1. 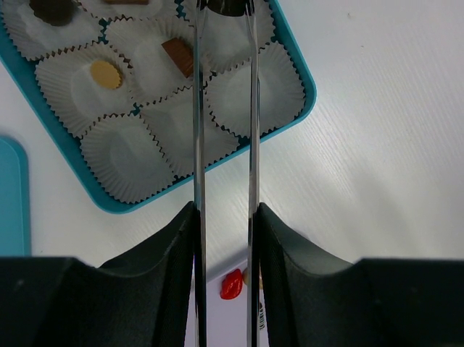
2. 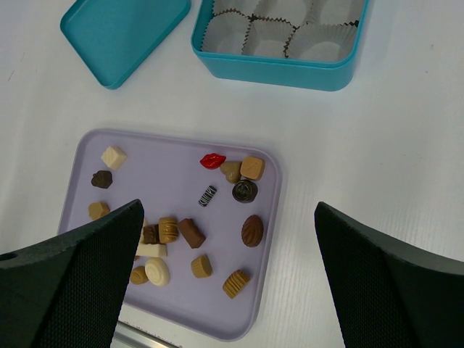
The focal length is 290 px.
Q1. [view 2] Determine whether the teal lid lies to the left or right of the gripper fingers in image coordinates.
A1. left

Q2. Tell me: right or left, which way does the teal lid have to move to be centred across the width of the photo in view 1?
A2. right

